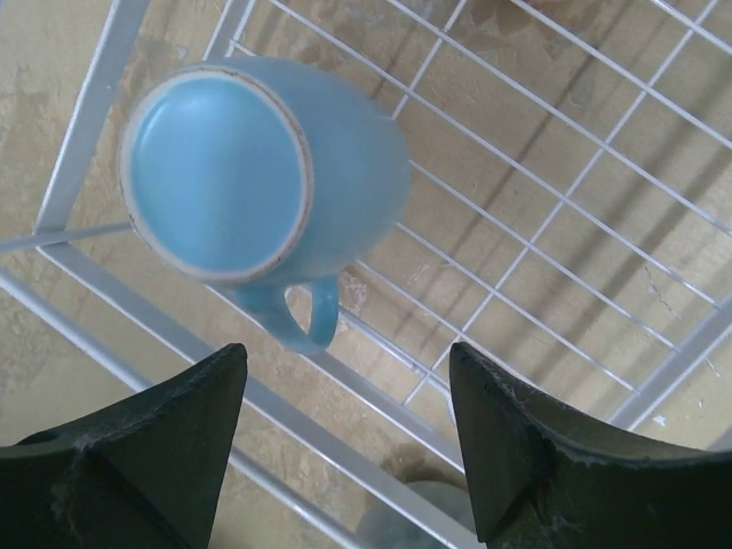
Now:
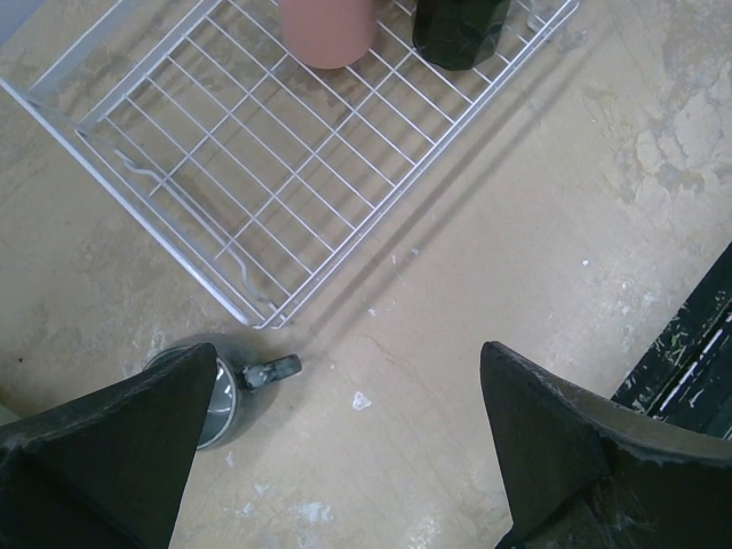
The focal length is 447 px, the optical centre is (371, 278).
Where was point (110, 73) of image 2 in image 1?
[150, 78]
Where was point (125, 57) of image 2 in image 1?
[163, 42]
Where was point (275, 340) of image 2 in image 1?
hidden
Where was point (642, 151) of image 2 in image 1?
out of view
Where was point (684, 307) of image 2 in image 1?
out of view
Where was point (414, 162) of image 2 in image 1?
out of view
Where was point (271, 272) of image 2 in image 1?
hidden
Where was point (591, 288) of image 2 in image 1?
out of view
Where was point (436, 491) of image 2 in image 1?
out of view
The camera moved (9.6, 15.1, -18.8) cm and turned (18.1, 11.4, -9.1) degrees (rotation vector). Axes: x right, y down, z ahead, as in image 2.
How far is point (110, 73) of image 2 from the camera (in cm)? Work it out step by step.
In image 1: (150, 78)
Lens distortion: small
With the camera's turn undone = (150, 78) rotated by (-18.1, -11.4, 9.1) degrees = (82, 179)
Parallax in y = 179 - 73 = 106 px
Pixels from centre = 179 - 278 = -99 px
Depth = (focal length · move down - pixels from centre · move ahead) / parallax = (447 · 15.1 - (-99) · (-18.8)) / 106 = (6749.7 - 1861.2) / 106 = 4888.5 / 106 = 46.1 cm
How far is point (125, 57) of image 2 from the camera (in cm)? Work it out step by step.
In image 1: (163, 42)
Lens distortion: small
With the camera's turn undone = (163, 42) rotated by (-18.1, -11.4, 9.1) degrees = (107, 151)
Parallax in y = 151 - 57 = 94 px
Pixels from centre = 151 - 278 = -127 px
Depth = (focal length · move down - pixels from centre · move ahead) / parallax = (447 · 15.1 - (-127) · (-18.8)) / 94 = (6749.7 - 2387.6) / 94 = 4362.1 / 94 = 46.4 cm
